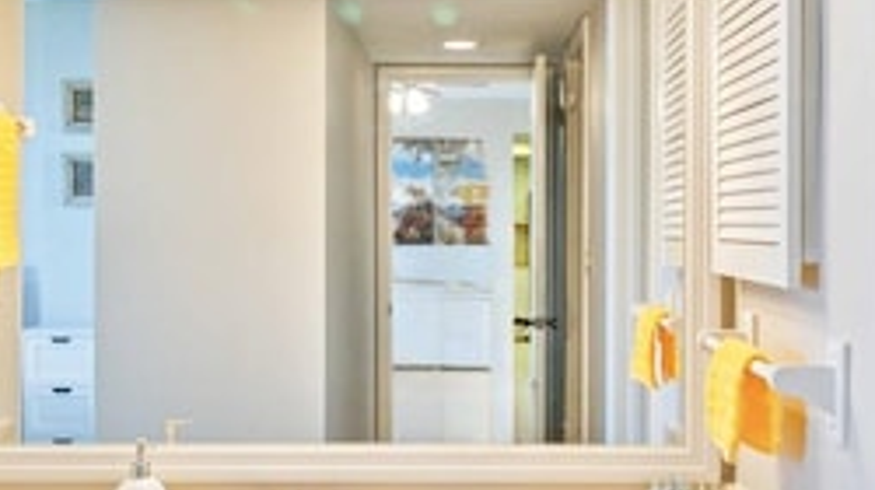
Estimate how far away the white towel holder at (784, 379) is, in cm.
128.6
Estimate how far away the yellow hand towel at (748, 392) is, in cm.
144.8
